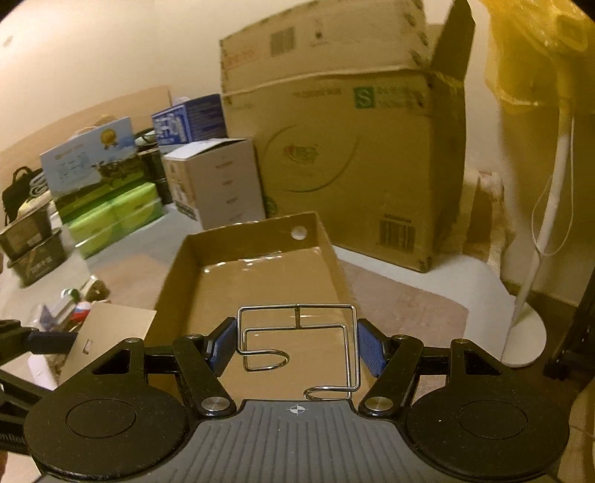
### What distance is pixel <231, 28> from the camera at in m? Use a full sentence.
The distance from the camera to pixel <231, 28> is 1.03 m.

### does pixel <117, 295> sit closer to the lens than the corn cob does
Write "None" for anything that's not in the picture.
None

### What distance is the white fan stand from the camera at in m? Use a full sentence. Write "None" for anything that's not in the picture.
The white fan stand sits 0.69 m from the camera.

